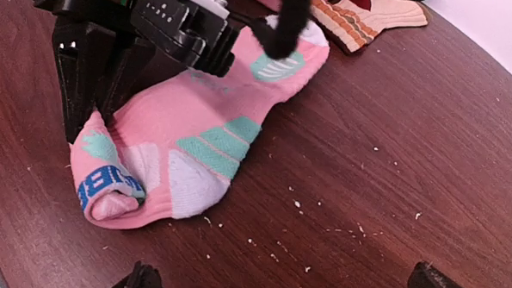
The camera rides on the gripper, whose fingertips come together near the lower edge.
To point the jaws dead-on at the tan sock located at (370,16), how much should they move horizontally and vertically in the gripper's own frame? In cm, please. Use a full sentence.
To line the gripper up with the tan sock located at (370,16) in its own frame, it should move 12.4cm right and 7.9cm up.
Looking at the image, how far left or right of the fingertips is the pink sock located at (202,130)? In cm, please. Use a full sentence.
Relative to the jaws, the side-to-side position of the pink sock located at (202,130) is 5.2cm left.
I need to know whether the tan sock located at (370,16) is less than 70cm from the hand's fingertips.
yes
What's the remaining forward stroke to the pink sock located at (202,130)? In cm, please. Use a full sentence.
The forward distance from the fingertips along the tool axis to the pink sock located at (202,130) is 10.7cm.
